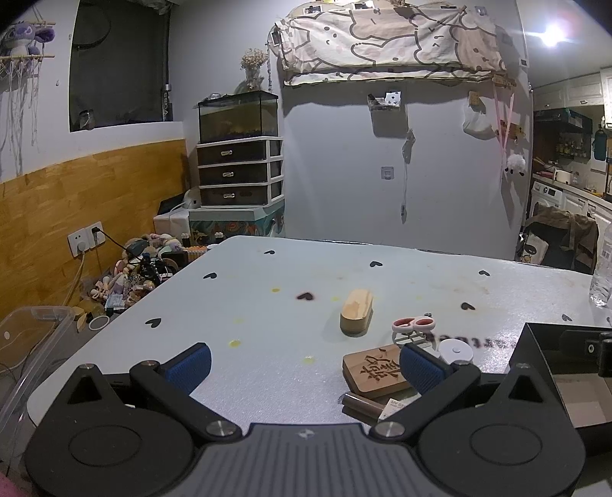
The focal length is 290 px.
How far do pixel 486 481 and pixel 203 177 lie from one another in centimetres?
127.1

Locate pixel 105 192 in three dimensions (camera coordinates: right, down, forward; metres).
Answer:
(-0.780, -0.342, 0.884)

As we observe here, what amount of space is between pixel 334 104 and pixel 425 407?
4.093 feet

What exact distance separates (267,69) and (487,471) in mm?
1410

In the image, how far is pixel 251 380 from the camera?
1.077ft

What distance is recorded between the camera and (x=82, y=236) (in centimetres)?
80.5

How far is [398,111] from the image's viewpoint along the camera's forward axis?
98.2cm

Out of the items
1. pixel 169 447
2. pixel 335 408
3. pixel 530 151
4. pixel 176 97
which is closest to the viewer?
pixel 169 447

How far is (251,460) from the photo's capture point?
1.97 inches

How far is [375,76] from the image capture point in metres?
0.907

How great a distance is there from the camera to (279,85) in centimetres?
105.4

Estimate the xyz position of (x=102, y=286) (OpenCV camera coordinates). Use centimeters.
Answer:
(-74.3, 2.6, 85.9)

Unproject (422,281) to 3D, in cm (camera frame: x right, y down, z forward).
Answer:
(23.1, 0.5, 53.0)

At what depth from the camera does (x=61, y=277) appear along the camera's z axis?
73.5 cm

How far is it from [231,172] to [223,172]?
0.040 m

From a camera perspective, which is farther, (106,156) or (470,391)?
(106,156)

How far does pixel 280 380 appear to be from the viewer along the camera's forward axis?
1.078 ft

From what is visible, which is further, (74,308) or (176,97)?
(176,97)

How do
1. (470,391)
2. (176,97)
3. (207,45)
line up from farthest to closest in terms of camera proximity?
(176,97) → (207,45) → (470,391)

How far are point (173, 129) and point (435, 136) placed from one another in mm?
1232

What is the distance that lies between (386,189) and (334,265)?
0.713 metres

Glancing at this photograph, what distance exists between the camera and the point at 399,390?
0.292m
